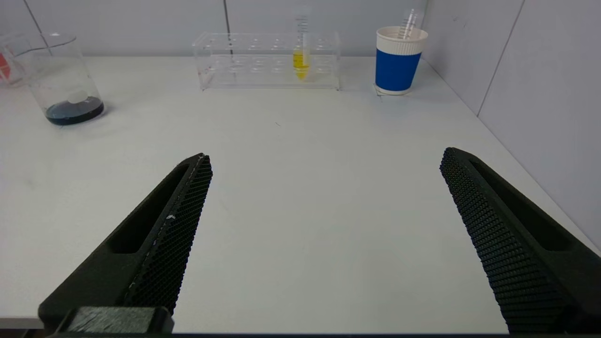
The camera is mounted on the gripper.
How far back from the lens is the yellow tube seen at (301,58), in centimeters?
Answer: 49.6 centimeters.
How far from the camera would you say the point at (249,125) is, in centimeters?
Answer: 42.9 centimeters.
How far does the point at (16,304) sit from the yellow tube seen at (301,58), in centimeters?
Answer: 44.4 centimeters.
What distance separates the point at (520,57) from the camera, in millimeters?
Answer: 354 millimeters.
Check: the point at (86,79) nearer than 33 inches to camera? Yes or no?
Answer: Yes.
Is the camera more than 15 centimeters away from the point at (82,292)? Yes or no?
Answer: No.
